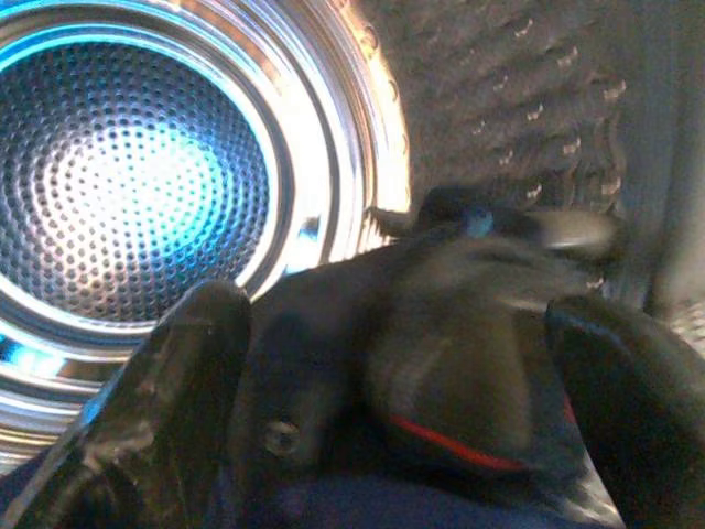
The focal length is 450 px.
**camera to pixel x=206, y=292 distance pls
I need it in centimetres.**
Close to 8.3cm.

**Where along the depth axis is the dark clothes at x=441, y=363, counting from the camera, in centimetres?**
I'd say 10.3cm.

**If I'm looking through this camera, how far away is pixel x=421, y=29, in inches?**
Approximately 17.4in.

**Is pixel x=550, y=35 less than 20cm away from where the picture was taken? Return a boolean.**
false

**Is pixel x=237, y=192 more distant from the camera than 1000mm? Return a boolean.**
false

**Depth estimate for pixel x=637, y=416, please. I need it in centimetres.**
That's 7.0cm.

